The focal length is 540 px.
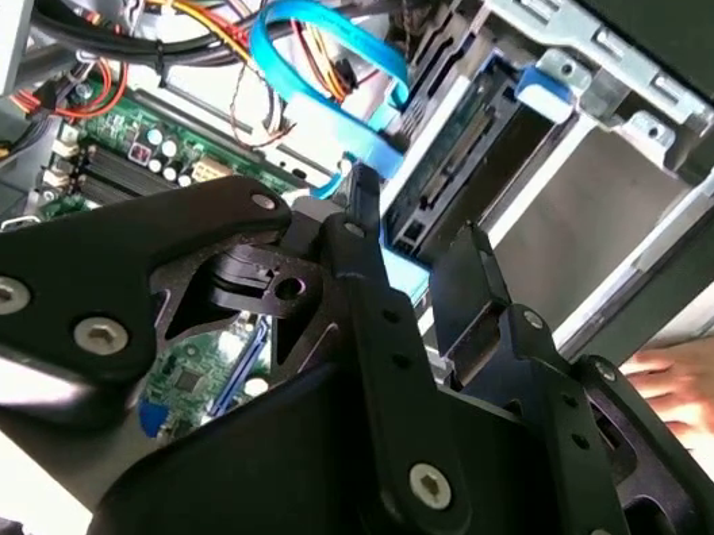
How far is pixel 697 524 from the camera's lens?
88 mm

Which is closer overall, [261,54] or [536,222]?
[261,54]

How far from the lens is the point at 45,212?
0.334 metres

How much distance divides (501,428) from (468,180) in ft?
0.340

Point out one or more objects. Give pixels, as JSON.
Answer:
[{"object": "flat light-blue cable", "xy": [365, 143]}]

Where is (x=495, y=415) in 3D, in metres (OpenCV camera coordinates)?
(0.024, 0.025, 0.091)

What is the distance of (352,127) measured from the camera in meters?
0.148

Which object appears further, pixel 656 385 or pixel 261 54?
pixel 656 385

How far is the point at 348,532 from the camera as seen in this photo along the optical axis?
63 millimetres

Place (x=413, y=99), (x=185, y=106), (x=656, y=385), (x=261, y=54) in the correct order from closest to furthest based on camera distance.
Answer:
(x=261, y=54) < (x=413, y=99) < (x=185, y=106) < (x=656, y=385)

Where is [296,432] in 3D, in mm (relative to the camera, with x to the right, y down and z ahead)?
(-8, 22, 72)

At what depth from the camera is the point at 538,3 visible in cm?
13.3

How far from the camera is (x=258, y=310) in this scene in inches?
4.52

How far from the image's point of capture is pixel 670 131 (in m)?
0.159

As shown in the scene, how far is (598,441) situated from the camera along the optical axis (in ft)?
0.293

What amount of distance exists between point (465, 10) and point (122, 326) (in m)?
0.198

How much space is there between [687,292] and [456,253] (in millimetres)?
85

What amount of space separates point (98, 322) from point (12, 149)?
11.24 inches
